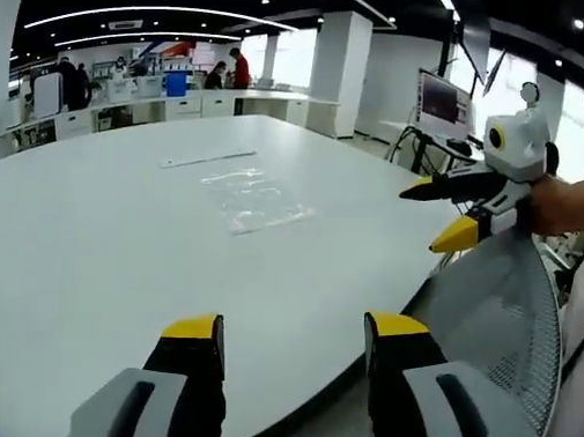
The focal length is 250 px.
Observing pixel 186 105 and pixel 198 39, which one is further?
pixel 198 39

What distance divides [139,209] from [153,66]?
21.447 ft

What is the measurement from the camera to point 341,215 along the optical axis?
46.8 cm

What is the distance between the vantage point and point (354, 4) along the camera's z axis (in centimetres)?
303.5

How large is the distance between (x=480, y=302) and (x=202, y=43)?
24.729ft

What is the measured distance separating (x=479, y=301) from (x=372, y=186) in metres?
0.469

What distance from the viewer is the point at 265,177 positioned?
57.2cm

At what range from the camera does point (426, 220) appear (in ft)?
1.651

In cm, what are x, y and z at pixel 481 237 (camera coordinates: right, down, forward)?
(17.3, 2.1, 17.4)

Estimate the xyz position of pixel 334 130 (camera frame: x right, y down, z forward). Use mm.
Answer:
(800, -1635, 4285)

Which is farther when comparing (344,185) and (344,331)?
(344,185)

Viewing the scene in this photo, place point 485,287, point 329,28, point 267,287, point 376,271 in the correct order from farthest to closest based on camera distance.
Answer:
point 329,28
point 376,271
point 267,287
point 485,287

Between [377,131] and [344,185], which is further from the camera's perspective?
[377,131]

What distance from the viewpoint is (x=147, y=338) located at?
197 mm

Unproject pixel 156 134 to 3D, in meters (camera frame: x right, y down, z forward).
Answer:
(-0.523, -0.314, 0.796)

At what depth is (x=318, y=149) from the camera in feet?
2.799

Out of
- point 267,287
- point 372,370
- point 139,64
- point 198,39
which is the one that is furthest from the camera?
point 198,39

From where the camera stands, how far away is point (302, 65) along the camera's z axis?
4886mm

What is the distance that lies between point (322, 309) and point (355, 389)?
0.107m

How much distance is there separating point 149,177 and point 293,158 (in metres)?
0.412

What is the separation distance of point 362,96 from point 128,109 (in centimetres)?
502.4

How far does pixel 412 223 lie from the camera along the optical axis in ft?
1.580

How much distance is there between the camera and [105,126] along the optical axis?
3637 mm
